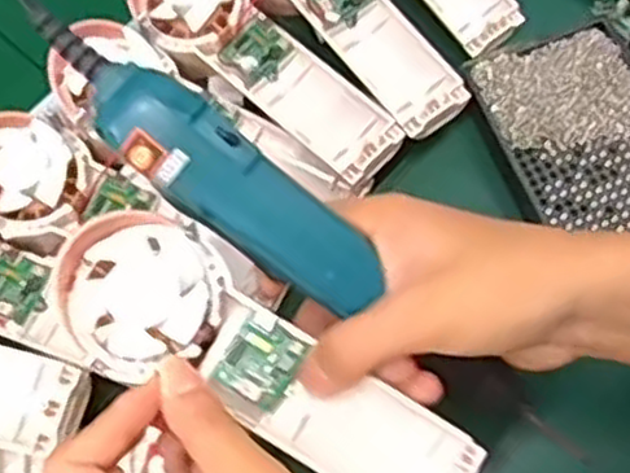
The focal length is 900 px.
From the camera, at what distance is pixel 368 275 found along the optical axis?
0.352 metres

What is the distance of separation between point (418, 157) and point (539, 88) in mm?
77

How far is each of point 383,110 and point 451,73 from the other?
0.142 ft

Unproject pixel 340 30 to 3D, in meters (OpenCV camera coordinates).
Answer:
(0.014, -0.115, 0.499)

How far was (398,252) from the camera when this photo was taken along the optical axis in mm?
352

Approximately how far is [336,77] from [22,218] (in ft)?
0.586

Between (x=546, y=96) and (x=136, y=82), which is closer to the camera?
(x=136, y=82)

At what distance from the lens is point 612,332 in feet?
1.132

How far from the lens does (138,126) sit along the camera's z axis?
13.31 inches

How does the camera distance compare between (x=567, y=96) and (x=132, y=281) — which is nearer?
(x=132, y=281)

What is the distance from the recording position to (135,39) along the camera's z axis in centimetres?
48.4

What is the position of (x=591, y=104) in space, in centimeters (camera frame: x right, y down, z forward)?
(15.0, -7.2, 47.8)

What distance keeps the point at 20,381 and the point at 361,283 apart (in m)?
0.177

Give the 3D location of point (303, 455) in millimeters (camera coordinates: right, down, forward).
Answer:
(-4, 84, 347)

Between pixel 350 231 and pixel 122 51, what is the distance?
0.648 ft

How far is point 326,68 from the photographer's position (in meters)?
0.486

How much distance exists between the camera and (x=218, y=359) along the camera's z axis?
0.357 m

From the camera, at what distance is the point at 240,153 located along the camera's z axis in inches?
13.51

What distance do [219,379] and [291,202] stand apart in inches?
2.90

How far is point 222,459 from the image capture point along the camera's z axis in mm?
321
